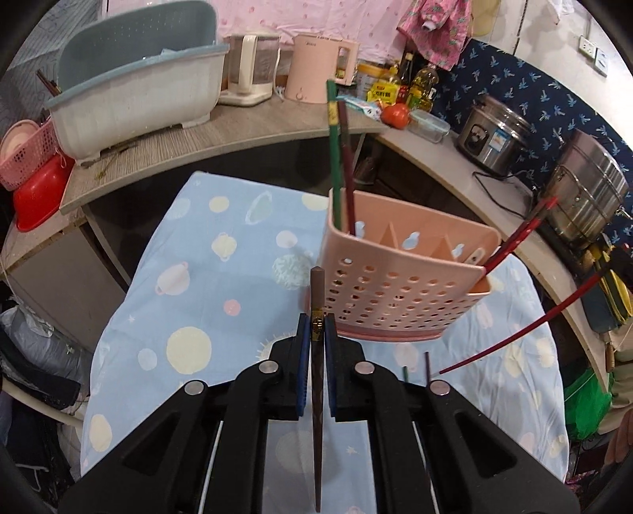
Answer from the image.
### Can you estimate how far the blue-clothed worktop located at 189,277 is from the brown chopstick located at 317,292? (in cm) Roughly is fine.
~22 centimeters

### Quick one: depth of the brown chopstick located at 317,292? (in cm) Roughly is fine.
~12 centimeters

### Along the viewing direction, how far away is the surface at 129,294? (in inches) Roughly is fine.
~9 inches

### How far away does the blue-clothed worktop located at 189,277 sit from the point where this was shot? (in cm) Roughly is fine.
~27 centimeters

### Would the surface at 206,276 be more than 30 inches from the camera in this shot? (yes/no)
no

